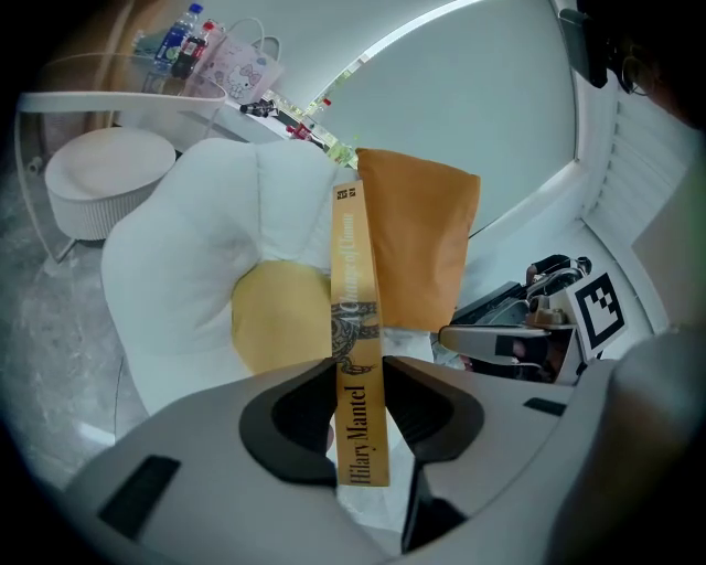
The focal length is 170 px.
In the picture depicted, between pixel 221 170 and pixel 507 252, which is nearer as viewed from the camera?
pixel 221 170

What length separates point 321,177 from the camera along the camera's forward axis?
418 mm

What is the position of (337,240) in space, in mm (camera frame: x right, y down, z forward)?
(-14, -30, 122)

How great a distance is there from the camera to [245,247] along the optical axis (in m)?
0.299

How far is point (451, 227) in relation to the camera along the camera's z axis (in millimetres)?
390

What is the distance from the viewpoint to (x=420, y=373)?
0.231ft

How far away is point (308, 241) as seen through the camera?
1.572 feet

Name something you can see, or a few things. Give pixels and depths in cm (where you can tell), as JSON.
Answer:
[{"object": "white beanbag seat", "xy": [198, 242]}, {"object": "white round stool", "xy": [105, 164]}, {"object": "yellow cushion", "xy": [281, 321], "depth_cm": 30.8}]

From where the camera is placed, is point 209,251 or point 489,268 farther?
point 489,268

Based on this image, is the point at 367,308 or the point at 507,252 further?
the point at 507,252

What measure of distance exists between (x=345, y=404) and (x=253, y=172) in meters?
0.426

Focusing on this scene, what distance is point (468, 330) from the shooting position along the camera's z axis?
5.60 inches

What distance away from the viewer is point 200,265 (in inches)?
7.92

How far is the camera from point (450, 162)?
891mm

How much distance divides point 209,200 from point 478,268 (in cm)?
229.2

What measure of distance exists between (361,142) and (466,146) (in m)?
0.701

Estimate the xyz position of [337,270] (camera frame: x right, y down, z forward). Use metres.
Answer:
(-0.013, -0.006, 0.115)

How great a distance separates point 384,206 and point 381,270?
158 mm
